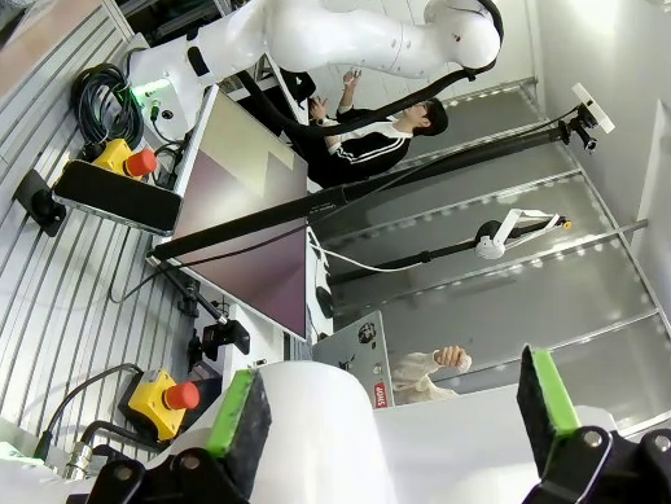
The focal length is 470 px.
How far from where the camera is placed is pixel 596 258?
271.4 centimetres

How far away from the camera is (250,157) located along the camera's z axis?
109.3 centimetres

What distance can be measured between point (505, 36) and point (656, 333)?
99.47 inches

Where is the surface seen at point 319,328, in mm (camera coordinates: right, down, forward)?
(-43, 209, 1270)

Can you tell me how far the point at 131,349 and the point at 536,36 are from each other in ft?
12.56

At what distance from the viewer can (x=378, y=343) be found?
1009 mm

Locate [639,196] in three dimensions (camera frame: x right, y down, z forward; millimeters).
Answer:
(1896, -337, 2482)

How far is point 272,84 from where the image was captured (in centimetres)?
199.0

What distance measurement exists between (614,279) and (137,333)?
2.83 m

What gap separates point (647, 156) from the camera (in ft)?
7.41

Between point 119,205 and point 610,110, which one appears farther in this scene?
point 610,110

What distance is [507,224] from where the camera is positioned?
4.584 ft

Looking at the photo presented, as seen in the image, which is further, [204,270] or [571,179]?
[571,179]

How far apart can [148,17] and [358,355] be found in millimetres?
2007

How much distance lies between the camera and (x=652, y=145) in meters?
2.17

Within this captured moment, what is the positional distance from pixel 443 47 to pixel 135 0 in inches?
59.28

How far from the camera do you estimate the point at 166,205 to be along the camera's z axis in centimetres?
56.7

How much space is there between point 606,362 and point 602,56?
1843 millimetres

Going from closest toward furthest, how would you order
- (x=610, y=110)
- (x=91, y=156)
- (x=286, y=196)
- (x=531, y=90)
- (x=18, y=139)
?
(x=18, y=139) < (x=91, y=156) < (x=286, y=196) < (x=610, y=110) < (x=531, y=90)

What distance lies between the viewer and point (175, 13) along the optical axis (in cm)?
219.7

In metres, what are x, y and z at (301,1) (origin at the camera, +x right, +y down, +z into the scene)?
(-0.053, -0.413, 0.699)

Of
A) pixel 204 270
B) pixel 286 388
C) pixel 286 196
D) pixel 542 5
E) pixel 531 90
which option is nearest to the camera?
pixel 286 388

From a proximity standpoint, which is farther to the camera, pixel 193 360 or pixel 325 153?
pixel 325 153
